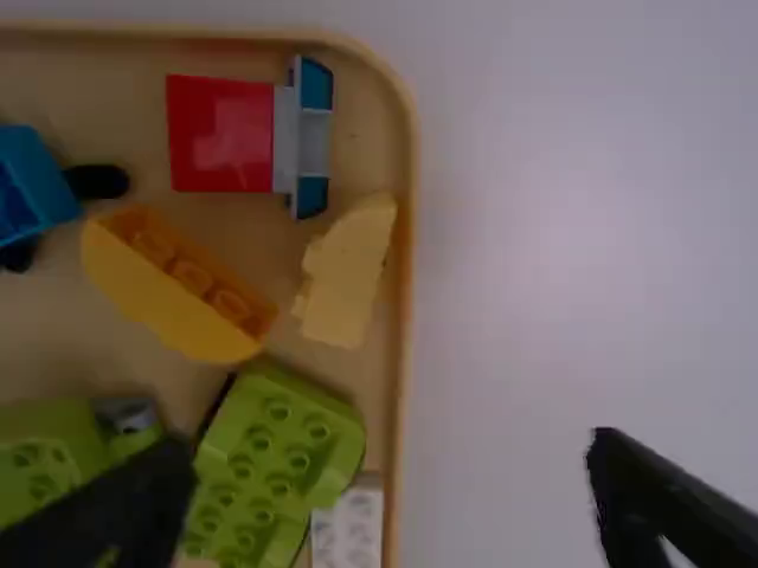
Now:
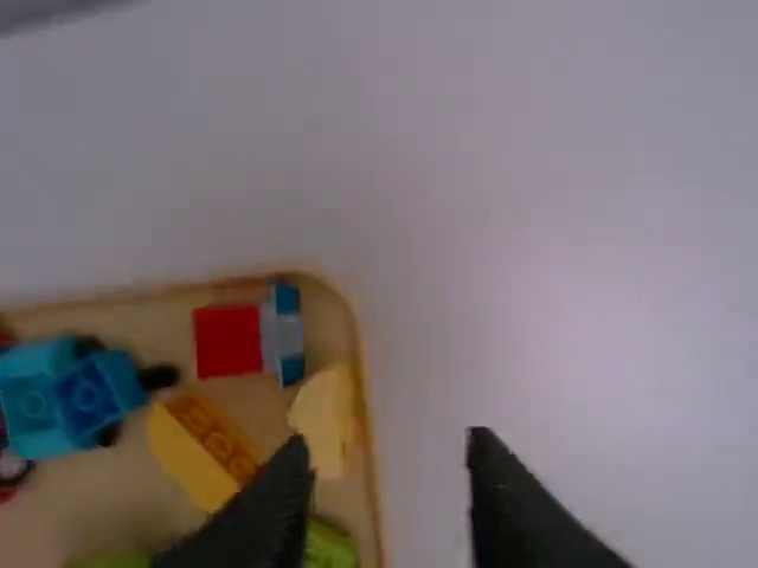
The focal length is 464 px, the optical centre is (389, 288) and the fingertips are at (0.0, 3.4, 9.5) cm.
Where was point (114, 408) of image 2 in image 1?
[29, 216]
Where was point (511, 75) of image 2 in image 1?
out of view
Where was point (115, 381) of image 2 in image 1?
[24, 175]
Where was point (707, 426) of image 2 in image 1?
out of view
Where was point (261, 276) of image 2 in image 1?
[267, 42]
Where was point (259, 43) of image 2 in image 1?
out of view
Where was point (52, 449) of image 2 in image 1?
out of view
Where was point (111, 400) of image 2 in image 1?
[22, 203]
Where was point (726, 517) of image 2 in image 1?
out of view
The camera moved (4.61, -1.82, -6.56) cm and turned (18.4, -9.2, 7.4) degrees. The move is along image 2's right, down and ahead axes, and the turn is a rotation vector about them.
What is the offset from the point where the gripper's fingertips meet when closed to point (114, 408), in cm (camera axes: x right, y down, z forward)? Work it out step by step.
Same point in image 1: (29, 216)
Lens distortion: small
Without the rotation = (29, 216) rotated by (-18.4, 9.2, -7.4) degrees = (135, 405)
Shift in x = 135 - 114 = 21 px
Pixels from centre = 135 - 389 = -254 px
Depth = (focal length * move right - pixels from centre * move ahead) / shift = (464 * 4.61 - (-254) * (-6.56)) / 21 = (2139.04 - 1666.24) / 21 = 472.8 / 21 = 22.5 cm
Right of the camera ≈ -13.5 cm
Down from the camera ≈ 5.9 cm
Offset = (right, down, depth) - fingertips = (-13.5, 5.9, 22.5) - (0.0, 3.4, 9.5) = (-13.5, 2.5, 13.0) cm
Between the fingers? no
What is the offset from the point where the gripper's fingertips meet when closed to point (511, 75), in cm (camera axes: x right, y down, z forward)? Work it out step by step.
Same point in image 1: out of view, so can't triangulate
Depth by eye ≈ 21.7 cm
Right of the camera = (x - centre x) * depth / focal length = (511 - 389) * 21.7 / 464 = 5.7 cm
Down from the camera = (y - centre y) * depth / focal length = (75 - 288) * 21.7 / 464 = -10.0 cm
Offset = (right, down, depth) - fingertips = (5.7, -10.0, 21.7) - (0.0, 3.4, 9.5) = (5.7, -13.4, 12.2) cm
Between the fingers? no
